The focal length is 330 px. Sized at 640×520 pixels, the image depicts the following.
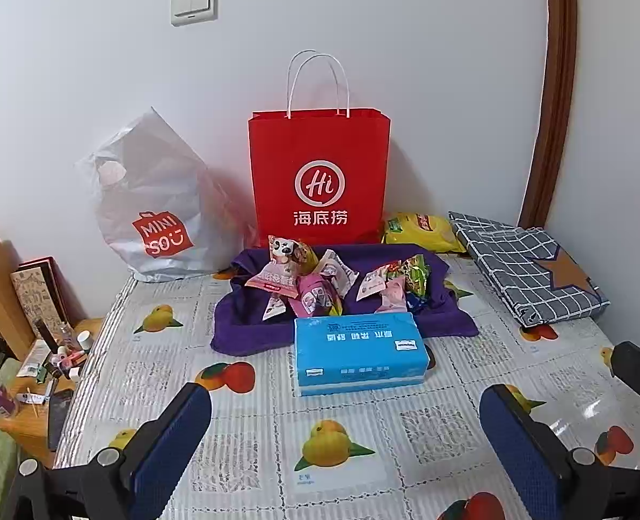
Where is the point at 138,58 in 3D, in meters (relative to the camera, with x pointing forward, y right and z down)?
(0.487, -0.361, -0.404)

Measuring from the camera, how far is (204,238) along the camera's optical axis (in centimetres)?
54.3

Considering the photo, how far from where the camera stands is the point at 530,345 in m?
0.425

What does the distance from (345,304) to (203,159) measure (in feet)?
1.330

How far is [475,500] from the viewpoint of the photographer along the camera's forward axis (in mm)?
246

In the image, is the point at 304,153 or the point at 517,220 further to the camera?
the point at 517,220

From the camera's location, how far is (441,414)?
1.138 feet

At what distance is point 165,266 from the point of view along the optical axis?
56.2cm

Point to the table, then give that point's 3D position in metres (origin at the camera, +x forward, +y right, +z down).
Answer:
(351, 517), at (0.247, 0.026, 0.247)

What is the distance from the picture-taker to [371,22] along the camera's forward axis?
1.702 ft

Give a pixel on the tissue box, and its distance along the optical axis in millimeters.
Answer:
(360, 353), 362 millimeters

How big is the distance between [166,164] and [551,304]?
2.213ft

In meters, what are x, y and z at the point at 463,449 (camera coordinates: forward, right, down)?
(0.298, 0.158, 0.209)

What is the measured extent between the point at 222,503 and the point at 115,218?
0.470 meters

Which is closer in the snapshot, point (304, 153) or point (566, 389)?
point (566, 389)

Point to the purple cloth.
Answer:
(254,323)

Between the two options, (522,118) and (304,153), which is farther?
(522,118)

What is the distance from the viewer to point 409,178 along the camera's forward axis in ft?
2.304

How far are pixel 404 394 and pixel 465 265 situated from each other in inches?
13.63

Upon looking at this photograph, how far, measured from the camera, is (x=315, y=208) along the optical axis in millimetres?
578
